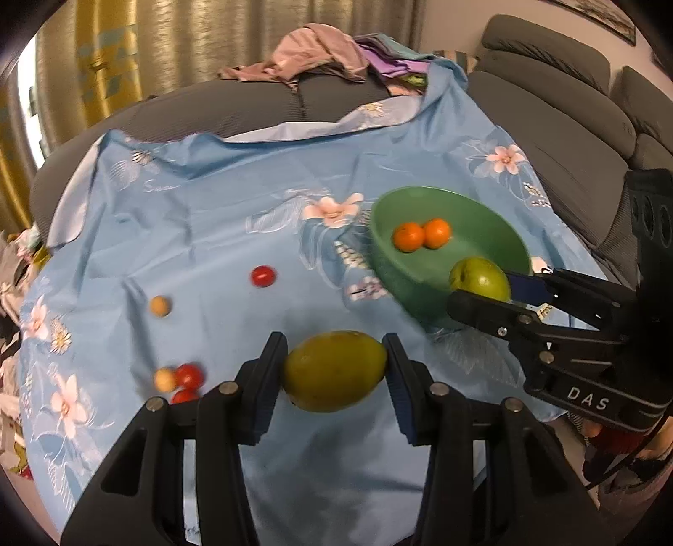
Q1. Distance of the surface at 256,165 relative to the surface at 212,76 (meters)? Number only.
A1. 0.609

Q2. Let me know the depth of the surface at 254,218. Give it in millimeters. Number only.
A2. 337

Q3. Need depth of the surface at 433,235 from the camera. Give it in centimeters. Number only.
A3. 33.4

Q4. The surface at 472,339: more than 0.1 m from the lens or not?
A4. yes

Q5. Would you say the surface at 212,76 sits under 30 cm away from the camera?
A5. no

